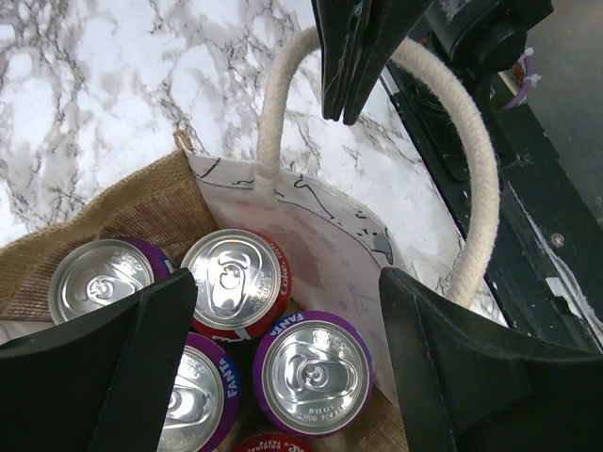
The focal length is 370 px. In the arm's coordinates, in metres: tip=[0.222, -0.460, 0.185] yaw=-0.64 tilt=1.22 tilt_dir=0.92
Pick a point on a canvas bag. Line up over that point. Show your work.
Canvas bag: pixel (335, 244)
Spot straight below the gripper: (289, 298)
Gap right in the image ~ 0.028 m
Gap up in the image ~ 0.032 m
Image right, in the arm's axes = (cos(yaw), sin(yaw)) = (cos(-0.64), sin(-0.64)) = (0.802, -0.597)
Image up, in the arm's axes = (-sin(yaw), cos(yaw)) = (0.597, 0.802)
Move = gap right * image right + gap up * image up = 0.028 * (0.802, -0.597) + 0.032 * (0.597, 0.802) = (0.042, 0.009) m
New position = tip + move = (0.222, -0.460) + (0.042, 0.009) = (0.264, -0.451) m
Length of the move = sqrt(0.042**2 + 0.009**2) = 0.043 m
Lined up before moving (within 0.02 m)? 0.043 >= 0.02, so no
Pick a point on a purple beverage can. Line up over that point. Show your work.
Purple beverage can: pixel (203, 405)
Spot straight below the gripper: (289, 298)
Gap right in the image ~ -0.041 m
Gap up in the image ~ -0.053 m
Image right, in the arm's axes = (cos(yaw), sin(yaw)) = (cos(-0.64), sin(-0.64)) = (0.802, -0.597)
Image up, in the arm's axes = (-sin(yaw), cos(yaw)) = (0.597, 0.802)
Move = gap right * image right + gap up * image up = -0.041 * (0.802, -0.597) + (-0.053) * (0.597, 0.802) = (-0.065, -0.018) m
New position = tip + move = (0.222, -0.460) + (-0.065, -0.018) = (0.157, -0.478) m
Length of the move = sqrt((-0.065)**2 + (-0.018)**2) = 0.067 m
Lined up before moving (within 0.02 m)? 0.067 >= 0.02, so no
